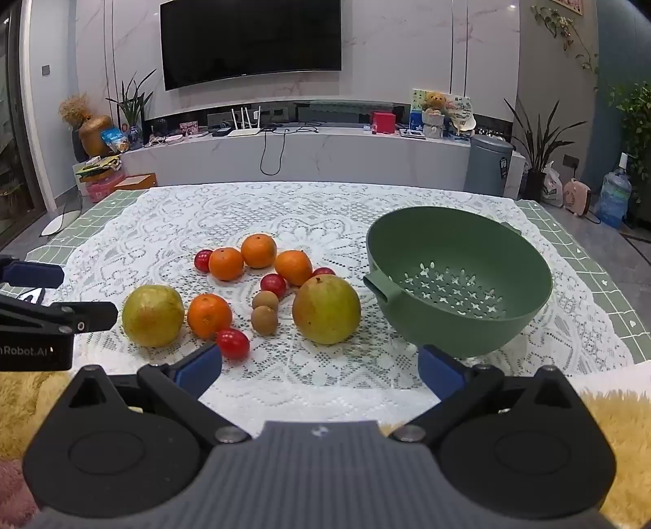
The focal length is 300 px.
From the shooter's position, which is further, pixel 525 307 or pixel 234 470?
pixel 525 307

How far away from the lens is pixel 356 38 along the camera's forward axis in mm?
1471

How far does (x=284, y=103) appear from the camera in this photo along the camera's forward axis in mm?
1803

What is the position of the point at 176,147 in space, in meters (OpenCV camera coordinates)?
(-0.976, -0.853, 1.774)

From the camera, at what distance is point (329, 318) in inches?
10.14

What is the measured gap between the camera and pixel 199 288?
365 millimetres

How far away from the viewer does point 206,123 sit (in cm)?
193.3

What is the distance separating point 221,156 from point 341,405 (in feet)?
6.188

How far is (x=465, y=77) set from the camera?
1.522 m

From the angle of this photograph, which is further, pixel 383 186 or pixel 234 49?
pixel 234 49

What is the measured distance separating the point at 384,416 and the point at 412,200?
45.9 centimetres

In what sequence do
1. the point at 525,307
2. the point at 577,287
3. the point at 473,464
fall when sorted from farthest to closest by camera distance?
the point at 577,287 > the point at 525,307 > the point at 473,464

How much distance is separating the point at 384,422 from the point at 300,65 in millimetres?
1938

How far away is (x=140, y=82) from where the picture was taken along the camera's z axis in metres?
1.666

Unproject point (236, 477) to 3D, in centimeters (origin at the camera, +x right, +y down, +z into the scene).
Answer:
(-1.5, 3.5, 4.3)

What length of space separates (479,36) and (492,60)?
191 mm

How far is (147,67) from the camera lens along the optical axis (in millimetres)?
1597

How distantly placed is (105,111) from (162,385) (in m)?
2.808

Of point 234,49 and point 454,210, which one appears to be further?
point 234,49

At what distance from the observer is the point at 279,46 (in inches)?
58.53

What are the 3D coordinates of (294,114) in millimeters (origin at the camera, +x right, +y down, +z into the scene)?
(-175, -1073, 1859)

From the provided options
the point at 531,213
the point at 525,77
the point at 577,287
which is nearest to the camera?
the point at 577,287

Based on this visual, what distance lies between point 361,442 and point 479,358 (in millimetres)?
268
